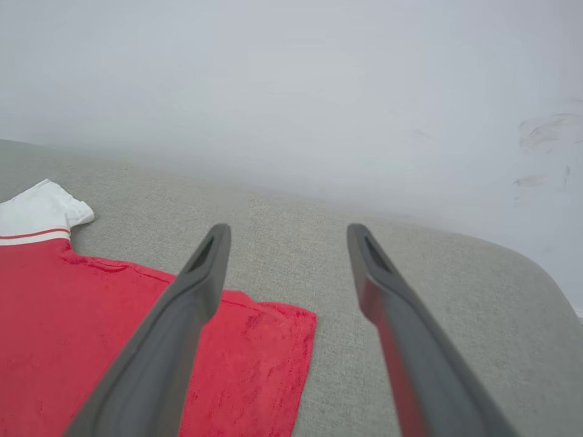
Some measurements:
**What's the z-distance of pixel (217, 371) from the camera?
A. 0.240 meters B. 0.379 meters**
A

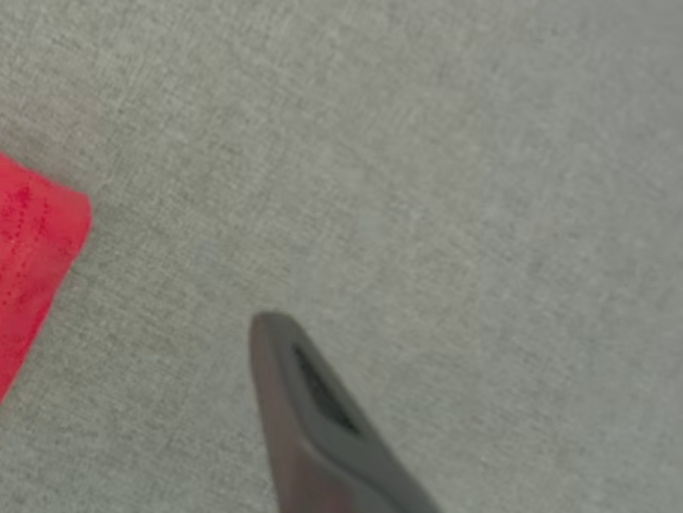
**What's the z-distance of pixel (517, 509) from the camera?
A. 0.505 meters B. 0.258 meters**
B

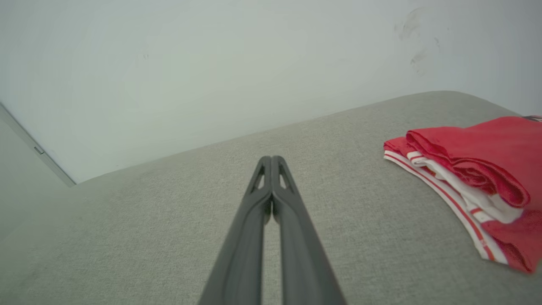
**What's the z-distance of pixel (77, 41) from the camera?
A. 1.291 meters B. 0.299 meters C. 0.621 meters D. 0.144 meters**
C

